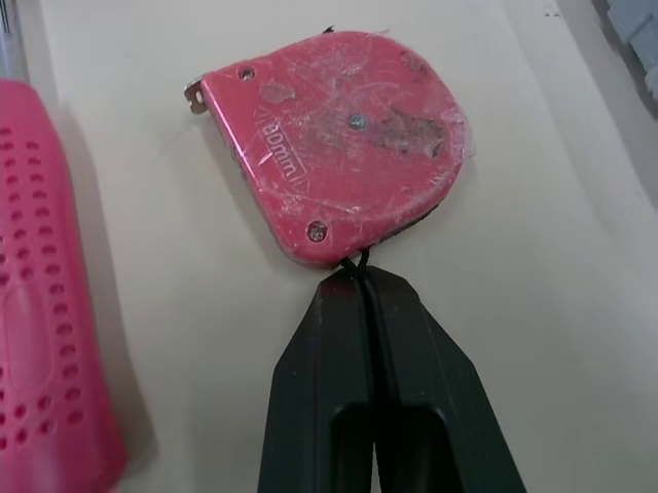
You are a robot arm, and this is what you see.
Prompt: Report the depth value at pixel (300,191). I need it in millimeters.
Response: Approximately 93 millimeters.

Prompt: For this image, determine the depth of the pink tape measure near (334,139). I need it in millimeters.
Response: It's 97 millimeters away.

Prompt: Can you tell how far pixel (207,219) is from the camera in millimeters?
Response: Depth: 106 millimeters.

